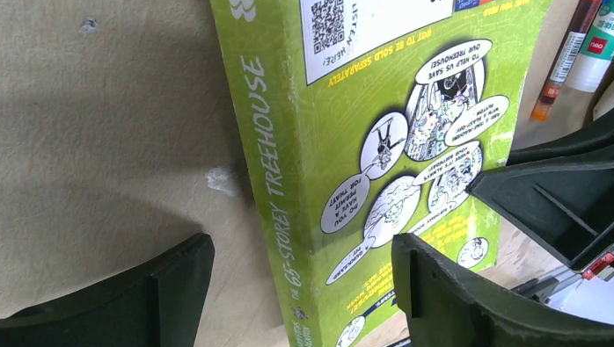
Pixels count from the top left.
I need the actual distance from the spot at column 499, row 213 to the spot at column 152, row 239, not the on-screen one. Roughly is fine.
Approximately 0.18 m.
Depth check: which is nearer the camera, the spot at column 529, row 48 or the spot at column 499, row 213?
The spot at column 529, row 48.
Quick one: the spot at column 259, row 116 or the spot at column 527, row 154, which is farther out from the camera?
The spot at column 527, row 154.
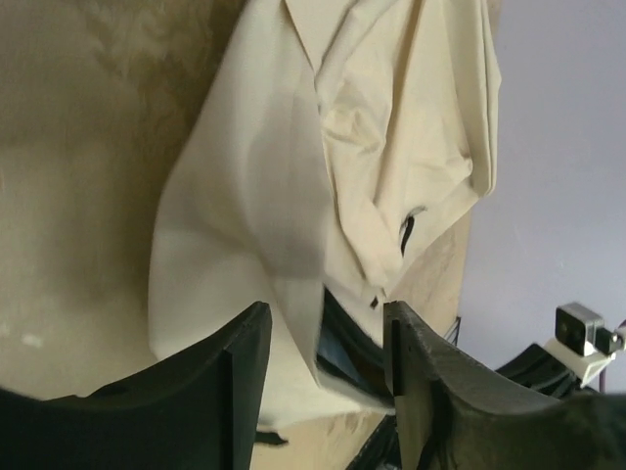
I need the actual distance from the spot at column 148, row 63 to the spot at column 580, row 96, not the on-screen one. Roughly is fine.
Approximately 0.62 m.
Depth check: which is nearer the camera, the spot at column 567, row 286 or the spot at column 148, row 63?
The spot at column 148, row 63.
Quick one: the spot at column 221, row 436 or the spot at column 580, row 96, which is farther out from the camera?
The spot at column 580, row 96.
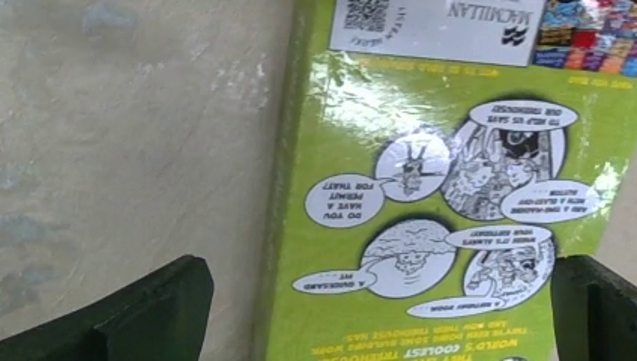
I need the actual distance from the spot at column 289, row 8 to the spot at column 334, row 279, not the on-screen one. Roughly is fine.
Approximately 0.10 m.
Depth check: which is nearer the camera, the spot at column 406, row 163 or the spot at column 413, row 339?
The spot at column 406, row 163.
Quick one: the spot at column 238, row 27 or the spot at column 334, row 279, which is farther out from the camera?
The spot at column 334, row 279.
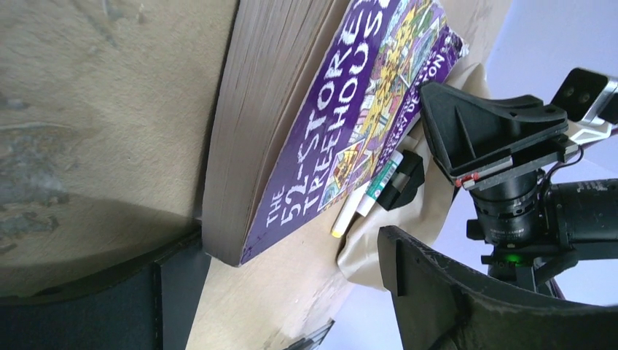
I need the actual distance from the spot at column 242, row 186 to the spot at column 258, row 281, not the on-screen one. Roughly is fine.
Approximately 0.15 m.
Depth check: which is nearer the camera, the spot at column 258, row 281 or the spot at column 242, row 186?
The spot at column 242, row 186.
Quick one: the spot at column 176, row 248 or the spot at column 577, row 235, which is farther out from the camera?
The spot at column 577, row 235.
